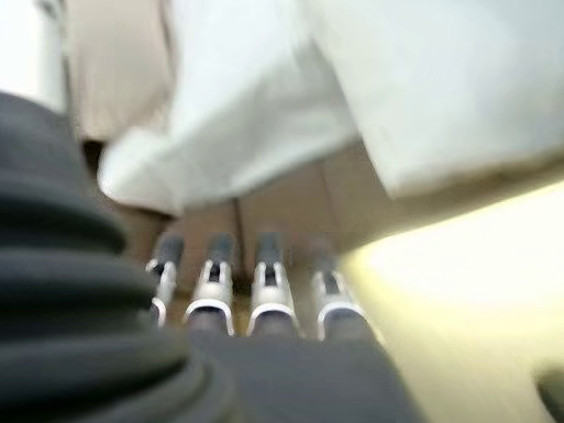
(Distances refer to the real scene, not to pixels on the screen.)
Going straight from pixel 235,45 to pixel 524,224 covers 54 centimetres.
Pixel 235,45 has a depth from the camera of 55 centimetres.
Measured from the camera, pixel 323,220 is 58 centimetres away.
The camera sees pixel 524,224 at a depth of 63 centimetres.
